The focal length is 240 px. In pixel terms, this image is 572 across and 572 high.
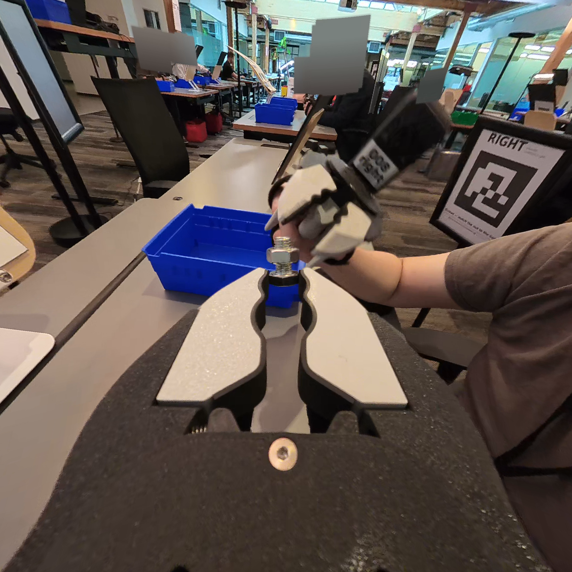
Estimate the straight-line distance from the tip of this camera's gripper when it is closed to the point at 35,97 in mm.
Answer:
917

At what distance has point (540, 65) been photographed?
4.270 metres

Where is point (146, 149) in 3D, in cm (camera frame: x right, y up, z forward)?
(-70.4, 69.1, 121.4)

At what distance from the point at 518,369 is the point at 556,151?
513 mm

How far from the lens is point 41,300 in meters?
0.444

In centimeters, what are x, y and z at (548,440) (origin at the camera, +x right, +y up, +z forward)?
(28.9, -17.0, 26.4)

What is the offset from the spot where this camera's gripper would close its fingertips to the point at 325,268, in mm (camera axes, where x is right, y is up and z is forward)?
(65, 20, 244)

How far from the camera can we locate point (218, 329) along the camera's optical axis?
8.5 cm

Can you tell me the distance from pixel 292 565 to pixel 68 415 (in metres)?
0.410

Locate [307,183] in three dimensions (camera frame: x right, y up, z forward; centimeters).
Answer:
(1.5, 7.5, 17.4)

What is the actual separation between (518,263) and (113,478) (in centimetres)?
42.5

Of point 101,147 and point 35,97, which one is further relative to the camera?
point 101,147

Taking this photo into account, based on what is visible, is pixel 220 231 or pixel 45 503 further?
pixel 220 231

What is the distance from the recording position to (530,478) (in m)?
0.272

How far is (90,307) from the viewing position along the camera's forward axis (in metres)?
0.445

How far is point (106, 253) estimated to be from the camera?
1.870 ft

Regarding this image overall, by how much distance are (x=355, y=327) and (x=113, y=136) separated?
5.395m

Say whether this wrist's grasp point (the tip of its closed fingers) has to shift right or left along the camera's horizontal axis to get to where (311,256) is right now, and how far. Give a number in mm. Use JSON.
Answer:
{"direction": "right", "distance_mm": 29}

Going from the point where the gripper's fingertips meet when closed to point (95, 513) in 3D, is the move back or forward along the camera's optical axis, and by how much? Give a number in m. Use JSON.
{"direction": "back", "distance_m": 0.103}

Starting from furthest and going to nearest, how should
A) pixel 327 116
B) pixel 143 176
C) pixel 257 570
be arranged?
pixel 327 116 > pixel 143 176 > pixel 257 570

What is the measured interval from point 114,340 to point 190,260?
17.9 cm

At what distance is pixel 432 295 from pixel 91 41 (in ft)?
9.510

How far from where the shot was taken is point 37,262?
1.560 m

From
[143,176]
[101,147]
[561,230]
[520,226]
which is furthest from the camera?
[101,147]

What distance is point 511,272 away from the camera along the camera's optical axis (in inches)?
12.21

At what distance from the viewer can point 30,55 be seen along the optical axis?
2.042 feet

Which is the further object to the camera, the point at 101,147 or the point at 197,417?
the point at 101,147
